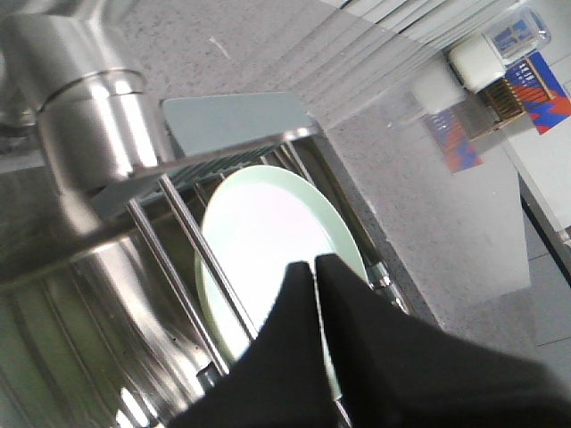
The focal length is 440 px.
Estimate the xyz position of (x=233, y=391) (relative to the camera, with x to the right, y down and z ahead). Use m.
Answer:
(-0.006, 0.029, 0.066)

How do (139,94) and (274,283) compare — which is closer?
(139,94)

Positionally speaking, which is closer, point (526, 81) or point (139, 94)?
point (139, 94)

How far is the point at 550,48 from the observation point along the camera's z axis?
1739 mm

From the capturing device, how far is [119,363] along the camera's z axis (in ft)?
1.148

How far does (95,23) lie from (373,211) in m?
0.323

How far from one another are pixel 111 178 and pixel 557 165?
6.662 feet

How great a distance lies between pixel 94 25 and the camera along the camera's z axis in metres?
0.143

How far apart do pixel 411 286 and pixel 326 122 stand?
0.583 feet

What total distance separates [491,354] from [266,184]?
0.295 meters

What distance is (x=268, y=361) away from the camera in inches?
2.98

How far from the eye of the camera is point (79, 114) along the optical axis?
13.6 centimetres

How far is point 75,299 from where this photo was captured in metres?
0.345

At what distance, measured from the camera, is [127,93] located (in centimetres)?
14.4

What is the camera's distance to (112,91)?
0.463ft

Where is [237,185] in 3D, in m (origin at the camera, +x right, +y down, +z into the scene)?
(-0.029, -0.007, 0.329)

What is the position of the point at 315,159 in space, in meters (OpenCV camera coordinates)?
(0.037, -0.034, 0.414)

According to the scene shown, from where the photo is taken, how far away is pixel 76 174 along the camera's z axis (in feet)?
0.451

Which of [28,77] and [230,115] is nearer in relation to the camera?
[28,77]

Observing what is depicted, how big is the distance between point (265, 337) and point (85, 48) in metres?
0.108

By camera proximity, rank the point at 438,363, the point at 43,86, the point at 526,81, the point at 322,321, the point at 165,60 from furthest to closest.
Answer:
1. the point at 526,81
2. the point at 165,60
3. the point at 43,86
4. the point at 322,321
5. the point at 438,363

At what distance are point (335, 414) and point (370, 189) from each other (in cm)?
39.7

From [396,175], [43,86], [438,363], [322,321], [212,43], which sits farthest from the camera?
[396,175]
